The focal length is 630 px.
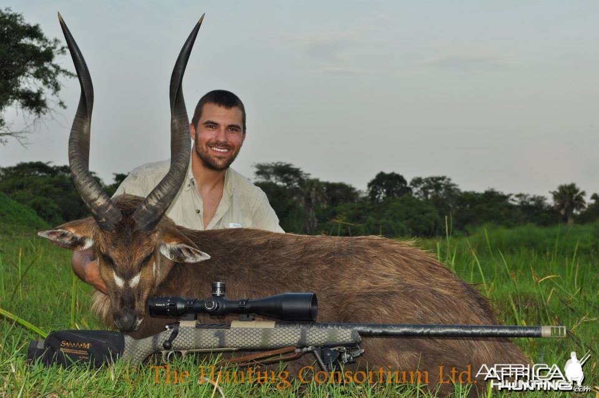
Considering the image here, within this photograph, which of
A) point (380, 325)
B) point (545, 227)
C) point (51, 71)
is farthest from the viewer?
point (51, 71)

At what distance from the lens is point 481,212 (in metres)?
47.1

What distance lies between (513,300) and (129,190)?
5.78 metres

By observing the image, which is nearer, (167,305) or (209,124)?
(167,305)

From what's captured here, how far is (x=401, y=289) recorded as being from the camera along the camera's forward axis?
5.14m

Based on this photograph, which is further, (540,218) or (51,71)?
(540,218)

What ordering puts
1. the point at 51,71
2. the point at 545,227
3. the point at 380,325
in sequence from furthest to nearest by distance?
the point at 51,71
the point at 545,227
the point at 380,325

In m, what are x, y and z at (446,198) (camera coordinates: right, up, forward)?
(12.56, 0.03, 53.94)

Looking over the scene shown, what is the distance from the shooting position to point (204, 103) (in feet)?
25.3

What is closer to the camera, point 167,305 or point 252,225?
point 167,305

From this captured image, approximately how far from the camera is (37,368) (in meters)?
4.50

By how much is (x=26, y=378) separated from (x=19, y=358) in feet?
1.24

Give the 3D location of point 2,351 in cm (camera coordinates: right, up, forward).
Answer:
(-243, -125, 515)

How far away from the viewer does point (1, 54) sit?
33.8 m

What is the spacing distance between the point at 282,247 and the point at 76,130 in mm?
2129

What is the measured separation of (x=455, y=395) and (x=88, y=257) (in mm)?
3392

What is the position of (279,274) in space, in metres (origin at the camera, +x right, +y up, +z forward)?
(-0.17, -0.65, 5.38)

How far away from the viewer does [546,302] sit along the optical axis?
8703 mm

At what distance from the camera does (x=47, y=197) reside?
37.7m

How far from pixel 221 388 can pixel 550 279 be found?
24.3 feet

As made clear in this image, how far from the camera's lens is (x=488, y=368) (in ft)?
16.3

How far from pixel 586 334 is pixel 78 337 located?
598 centimetres

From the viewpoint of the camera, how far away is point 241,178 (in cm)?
813
